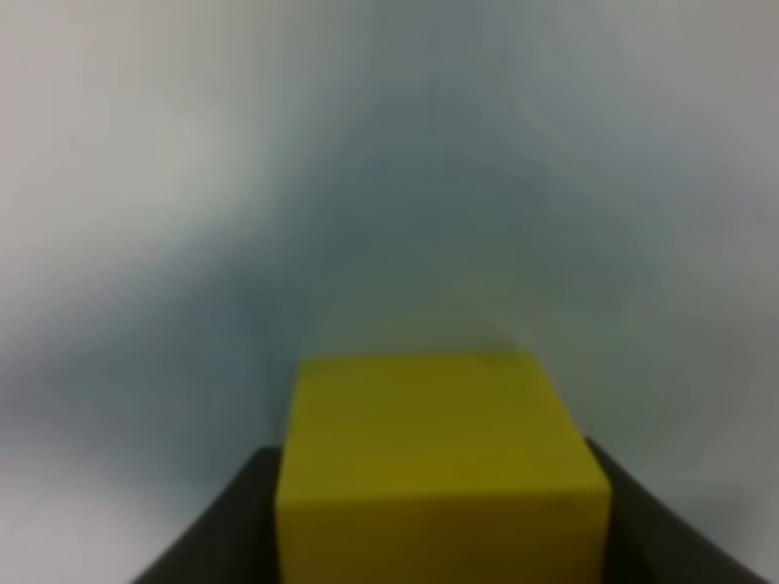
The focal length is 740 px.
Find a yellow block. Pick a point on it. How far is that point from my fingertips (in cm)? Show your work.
Where the fingertips would meet: at (407, 477), depth: about 12.0 cm
Yellow block: at (444, 469), depth: about 10.4 cm
Forward = object depth - fingertip depth = 10.4 - 12.0 = -1.6 cm
Right of the fingertips: about 0.5 cm
Down from the fingertips: about -0.5 cm
Total distance = sqrt(forward^2 + right^2 + down^2) = sqrt((-1.6)^2 + 0.5^2 + (-0.5)^2) = 1.7 cm
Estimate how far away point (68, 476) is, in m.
0.125
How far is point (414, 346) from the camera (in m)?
0.124
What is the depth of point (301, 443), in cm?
10.9
